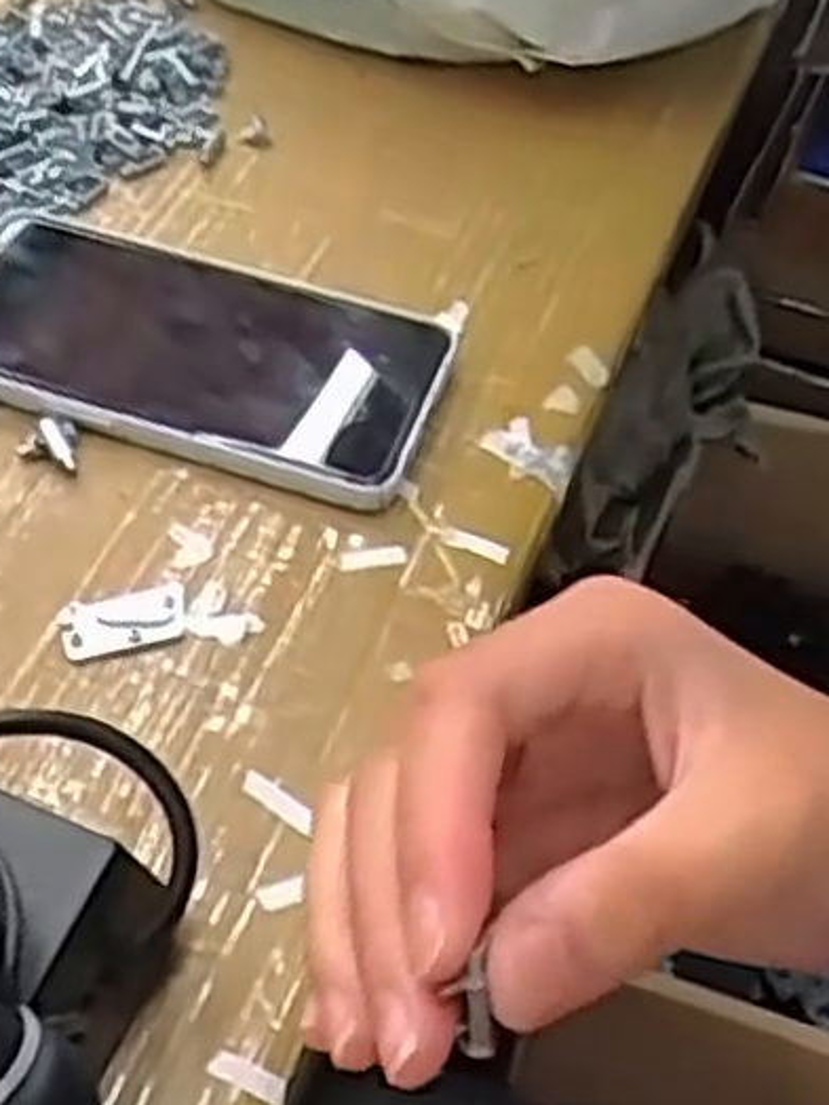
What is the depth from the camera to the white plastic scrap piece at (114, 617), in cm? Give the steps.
Edges: (60, 638), (186, 609)
Actual span across the line of sight: about 3.6 cm
Apparent span = sqrt((186 - 60)^2 + (638 - 609)^2) = 129 px
Focal length: about 1380 px
Depth = focal length * actual span / apparent span = 1380 * 3.6 / 129 = 38.5 cm
